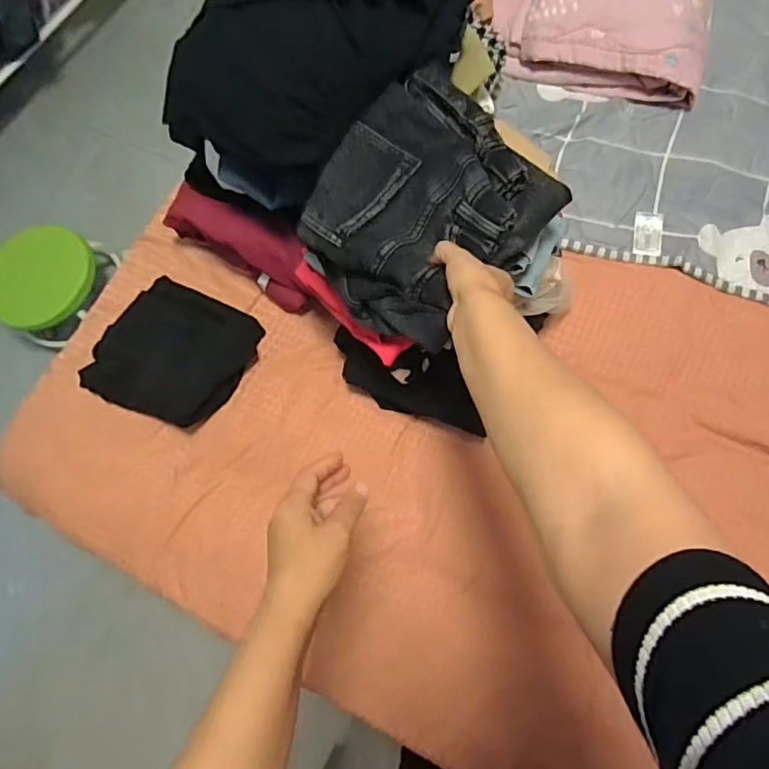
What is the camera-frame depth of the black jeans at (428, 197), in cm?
59.1
